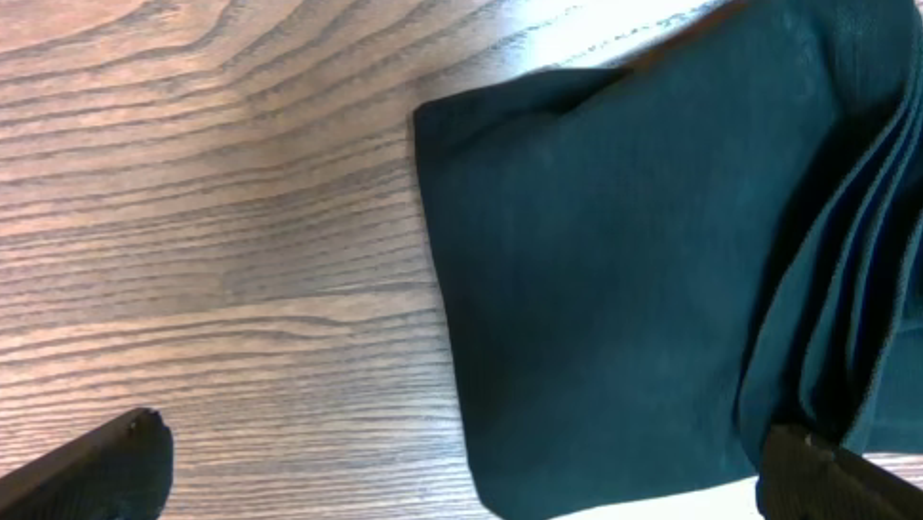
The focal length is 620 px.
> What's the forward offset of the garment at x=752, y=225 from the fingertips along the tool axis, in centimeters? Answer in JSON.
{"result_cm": 11.3}
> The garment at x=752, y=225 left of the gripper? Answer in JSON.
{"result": false}
